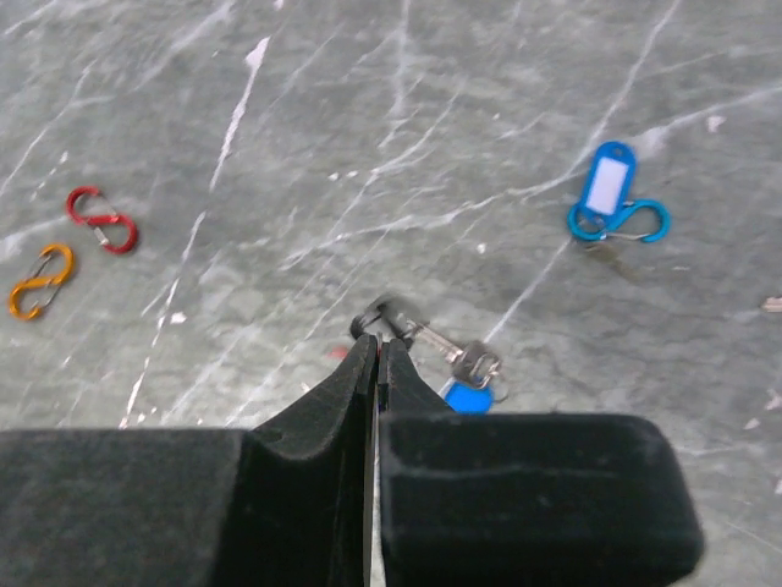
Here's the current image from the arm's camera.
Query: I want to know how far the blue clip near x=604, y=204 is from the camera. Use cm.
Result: 24.7 cm.
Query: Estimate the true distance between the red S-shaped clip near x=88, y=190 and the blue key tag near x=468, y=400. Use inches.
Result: 10.1 in.
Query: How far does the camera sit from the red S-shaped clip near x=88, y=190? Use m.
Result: 0.287 m.
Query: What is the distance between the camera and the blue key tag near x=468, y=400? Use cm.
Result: 25.0 cm.
